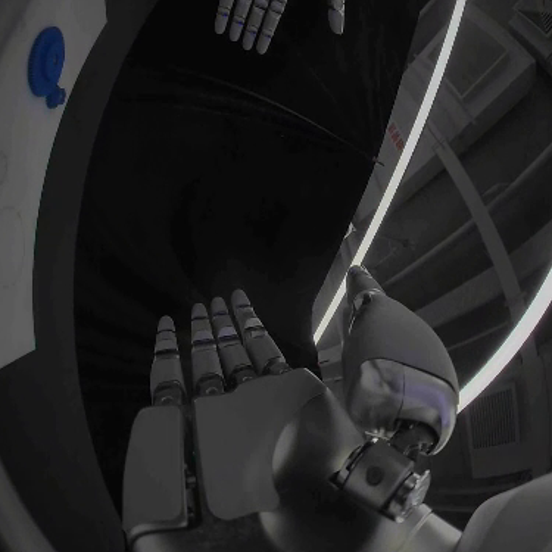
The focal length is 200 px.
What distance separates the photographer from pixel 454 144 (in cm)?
135.0

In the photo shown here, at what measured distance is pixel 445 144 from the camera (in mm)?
1350

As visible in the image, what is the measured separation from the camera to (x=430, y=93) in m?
1.07

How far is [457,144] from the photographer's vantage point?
4.342 ft

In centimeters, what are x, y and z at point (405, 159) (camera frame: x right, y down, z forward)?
(118.5, -84.6, 145.7)

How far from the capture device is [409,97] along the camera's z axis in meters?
1.84

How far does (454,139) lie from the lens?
1321 mm

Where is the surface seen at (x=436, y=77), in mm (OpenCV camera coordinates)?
(1306, -1298, 957)

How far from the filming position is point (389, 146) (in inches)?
95.63

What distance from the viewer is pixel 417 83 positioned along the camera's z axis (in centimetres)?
167.2

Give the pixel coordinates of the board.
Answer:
(3,196)
